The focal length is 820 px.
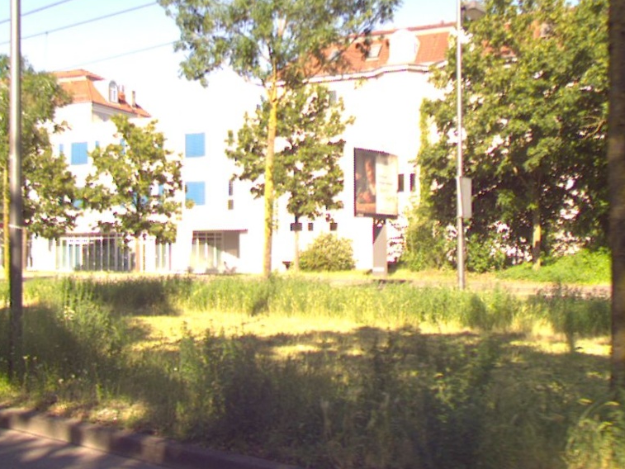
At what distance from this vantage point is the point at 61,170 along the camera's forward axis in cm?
4960

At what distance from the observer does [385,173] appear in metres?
36.1

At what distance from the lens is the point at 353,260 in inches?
2140

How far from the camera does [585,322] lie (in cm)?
1283

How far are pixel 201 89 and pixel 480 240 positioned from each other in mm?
18653

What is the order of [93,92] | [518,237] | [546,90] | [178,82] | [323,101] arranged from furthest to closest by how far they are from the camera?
[93,92] → [323,101] → [518,237] → [546,90] → [178,82]

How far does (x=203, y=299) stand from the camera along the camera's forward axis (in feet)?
57.0

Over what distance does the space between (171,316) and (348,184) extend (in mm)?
17235

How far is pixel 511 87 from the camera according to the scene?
30126 millimetres

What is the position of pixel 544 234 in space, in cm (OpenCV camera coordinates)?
(900, 0, 3300)

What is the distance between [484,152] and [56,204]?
29248 millimetres

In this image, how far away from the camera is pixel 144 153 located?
43.0m

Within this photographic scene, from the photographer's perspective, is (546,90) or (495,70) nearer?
(546,90)

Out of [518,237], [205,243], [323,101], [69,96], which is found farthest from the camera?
[205,243]

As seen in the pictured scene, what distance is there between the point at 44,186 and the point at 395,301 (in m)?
37.5

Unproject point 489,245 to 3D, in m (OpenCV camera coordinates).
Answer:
(6.98, 0.43, 33.55)

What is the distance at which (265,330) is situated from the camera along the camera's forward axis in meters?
14.4

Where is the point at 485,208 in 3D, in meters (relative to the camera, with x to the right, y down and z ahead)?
(7.03, -1.03, 34.44)

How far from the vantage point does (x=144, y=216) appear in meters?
44.2

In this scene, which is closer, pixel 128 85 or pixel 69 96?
pixel 69 96

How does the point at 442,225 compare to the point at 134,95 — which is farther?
the point at 134,95

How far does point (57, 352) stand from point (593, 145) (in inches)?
1036

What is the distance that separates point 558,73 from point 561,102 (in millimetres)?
1924
